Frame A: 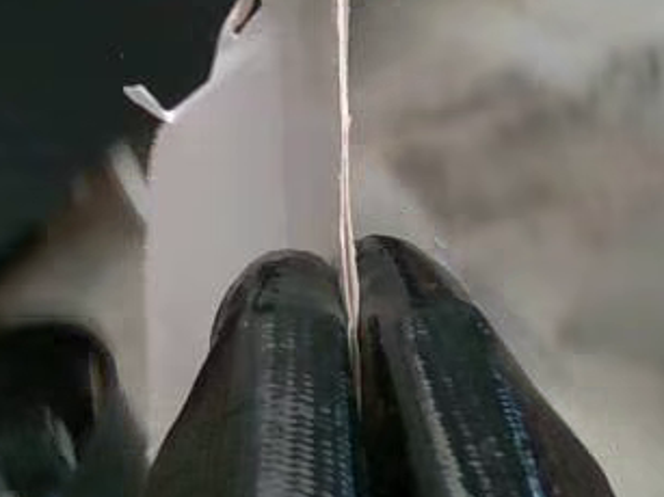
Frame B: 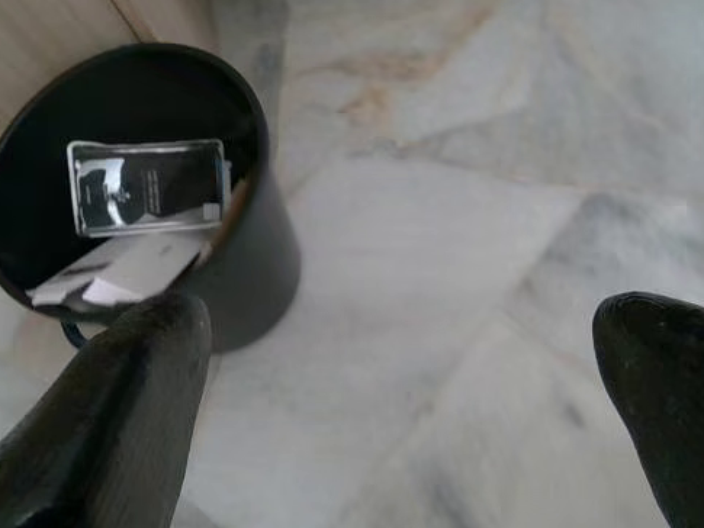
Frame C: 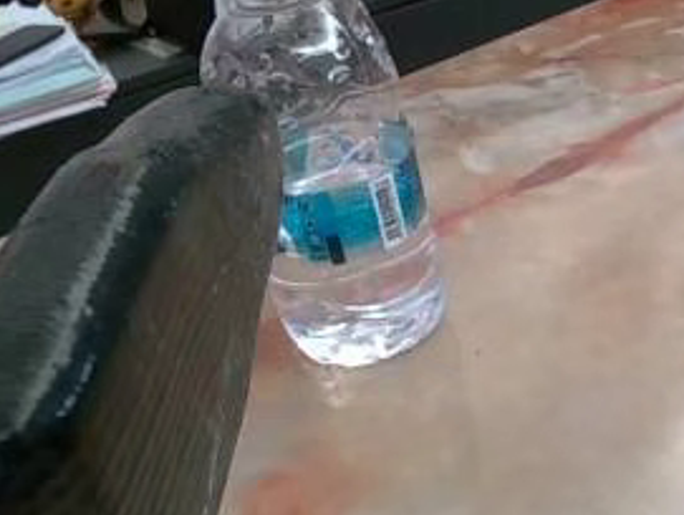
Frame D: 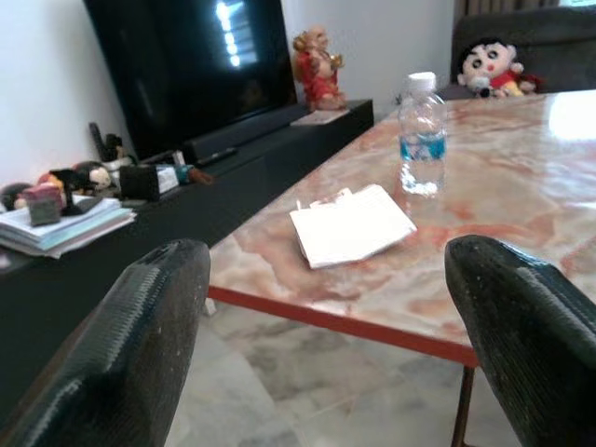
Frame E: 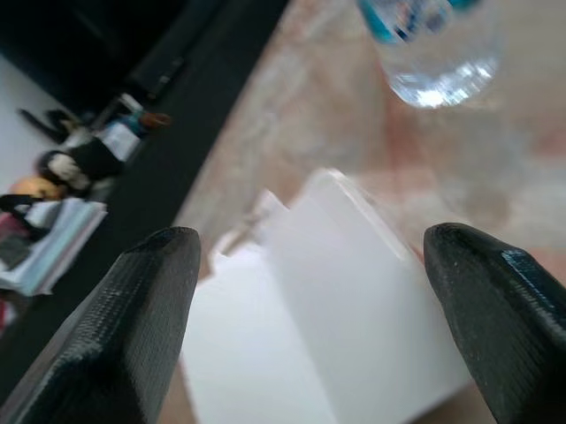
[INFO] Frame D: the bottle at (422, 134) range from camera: 44.9 cm
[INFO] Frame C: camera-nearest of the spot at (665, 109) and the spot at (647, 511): the spot at (647, 511)
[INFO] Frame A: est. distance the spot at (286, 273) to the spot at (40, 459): 104.0 cm
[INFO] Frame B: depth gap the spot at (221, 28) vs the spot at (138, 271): 33.3 cm
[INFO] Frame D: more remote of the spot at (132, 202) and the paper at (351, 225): the spot at (132, 202)
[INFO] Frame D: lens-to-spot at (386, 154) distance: 66.8 cm
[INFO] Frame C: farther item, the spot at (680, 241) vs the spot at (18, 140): the spot at (18, 140)
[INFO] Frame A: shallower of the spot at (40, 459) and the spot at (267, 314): the spot at (267, 314)
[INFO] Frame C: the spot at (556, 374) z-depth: 29.7 cm
